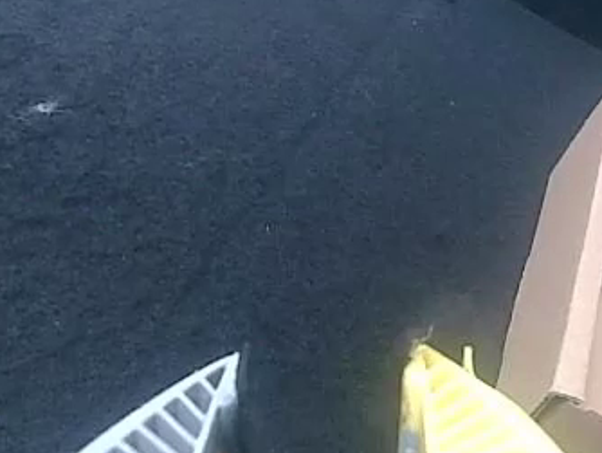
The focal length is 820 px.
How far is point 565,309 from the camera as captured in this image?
201 millimetres

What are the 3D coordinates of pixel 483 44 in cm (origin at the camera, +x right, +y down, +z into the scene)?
(7.9, -7.9, 35.1)

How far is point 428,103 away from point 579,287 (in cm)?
12.8

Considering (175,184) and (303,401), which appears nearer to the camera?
(303,401)

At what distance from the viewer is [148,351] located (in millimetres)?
211

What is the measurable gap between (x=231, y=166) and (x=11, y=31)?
0.08 metres

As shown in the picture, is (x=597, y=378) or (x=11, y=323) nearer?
(x=11, y=323)

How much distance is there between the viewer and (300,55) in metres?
0.31

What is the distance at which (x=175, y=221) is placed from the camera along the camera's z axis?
24.0 cm

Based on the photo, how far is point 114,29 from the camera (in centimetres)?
28.4

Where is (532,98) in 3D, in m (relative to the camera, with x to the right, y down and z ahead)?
(0.096, -0.053, 0.336)

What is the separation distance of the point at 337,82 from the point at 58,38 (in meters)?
0.10

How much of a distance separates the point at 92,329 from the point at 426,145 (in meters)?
0.14

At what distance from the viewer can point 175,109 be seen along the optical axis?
0.882 ft

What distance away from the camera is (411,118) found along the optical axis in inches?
11.94

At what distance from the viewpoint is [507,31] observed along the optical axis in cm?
36.4

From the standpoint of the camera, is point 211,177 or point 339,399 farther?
point 211,177

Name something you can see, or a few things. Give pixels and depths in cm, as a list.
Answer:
- box (570, 289): 20.4 cm
